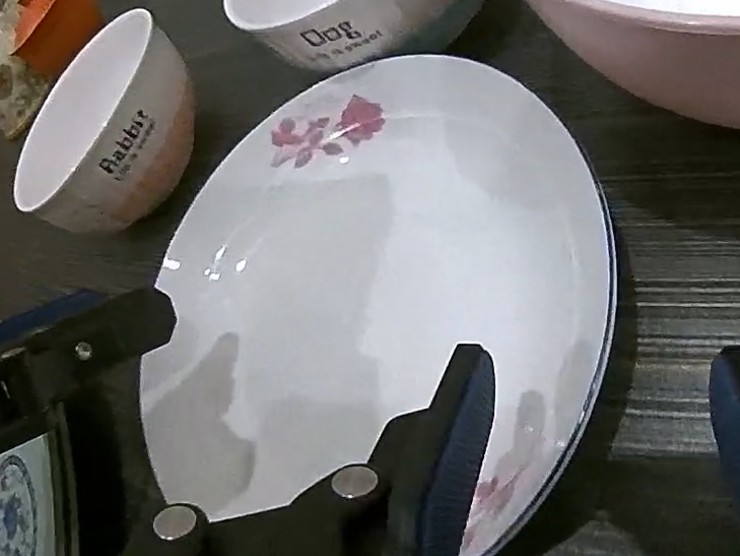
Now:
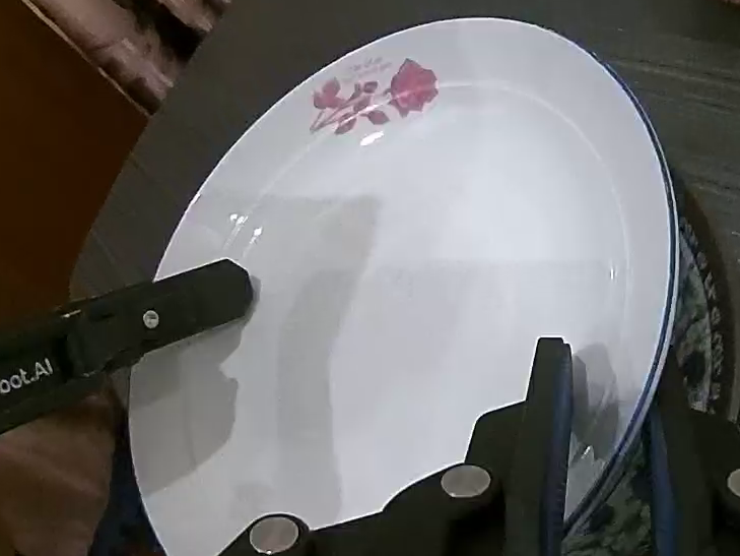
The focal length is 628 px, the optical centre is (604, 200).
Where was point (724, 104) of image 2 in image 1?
hidden
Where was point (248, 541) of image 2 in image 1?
on the gripper
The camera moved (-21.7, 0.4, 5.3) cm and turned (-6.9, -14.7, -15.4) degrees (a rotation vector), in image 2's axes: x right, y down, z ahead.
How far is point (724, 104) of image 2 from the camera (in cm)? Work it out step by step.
Match in image 1: hidden, so can't triangulate
Estimated depth ~ 22.5 cm
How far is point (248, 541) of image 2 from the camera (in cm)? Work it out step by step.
Match in image 1: it moves with the camera, so can't triangulate
Estimated depth ~ 6.0 cm
